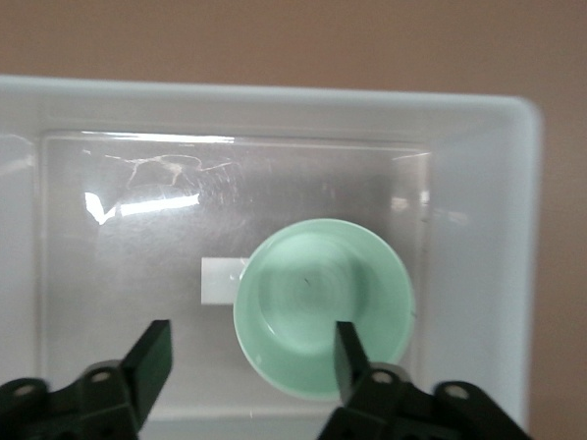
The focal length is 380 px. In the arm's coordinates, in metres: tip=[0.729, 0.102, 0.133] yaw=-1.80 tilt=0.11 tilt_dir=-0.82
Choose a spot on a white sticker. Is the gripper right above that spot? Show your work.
White sticker: pixel (216, 280)
Going straight down, the gripper lands at: (252, 295)
Gap right in the image ≈ -0.028 m
Gap up in the image ≈ 0.009 m
Image right, in the arm's axes = (cos(yaw), sin(yaw)) = (cos(-1.80), sin(-1.80)) = (-0.227, -0.974)
Image up, in the arm's axes = (-sin(yaw), cos(yaw)) = (0.974, -0.227)
Move = gap right · image right + gap up · image up = -0.028 · (-0.227, -0.974) + 0.009 · (0.974, -0.227) = (0.015, 0.025) m
New position = tip + move = (0.729, 0.102) + (0.015, 0.025) = (0.744, 0.127) m
Distance to move = √(0.015² + 0.025²) = 0.029 m
Lined up (within 0.02 m)? 0.029 ≥ 0.02, so no
